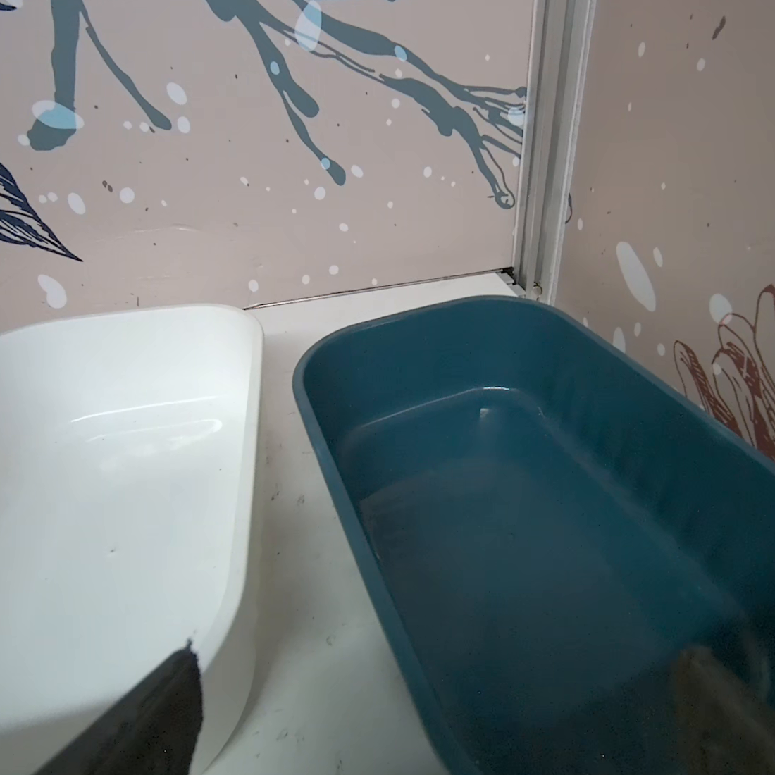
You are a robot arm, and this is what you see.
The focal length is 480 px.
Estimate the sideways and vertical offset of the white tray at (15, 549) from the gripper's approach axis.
left 20.8 cm, down 7.6 cm
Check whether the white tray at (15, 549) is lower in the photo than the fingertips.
no
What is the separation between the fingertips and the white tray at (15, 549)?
24.8 cm
